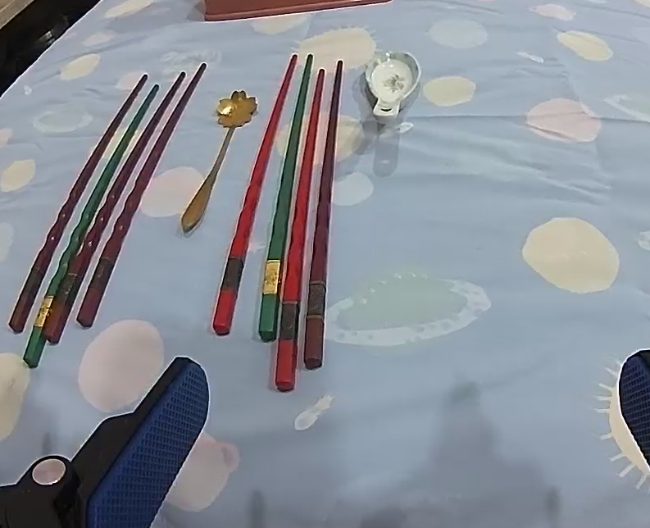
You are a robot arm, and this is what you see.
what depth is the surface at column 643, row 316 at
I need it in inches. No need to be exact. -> 8in
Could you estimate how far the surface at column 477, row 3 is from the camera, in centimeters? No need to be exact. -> 40cm
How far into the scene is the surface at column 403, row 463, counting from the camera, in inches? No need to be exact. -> 7in
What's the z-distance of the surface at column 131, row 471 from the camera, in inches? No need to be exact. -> 3in
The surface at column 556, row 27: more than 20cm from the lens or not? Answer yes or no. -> yes
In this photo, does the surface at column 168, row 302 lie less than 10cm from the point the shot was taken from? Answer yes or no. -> no
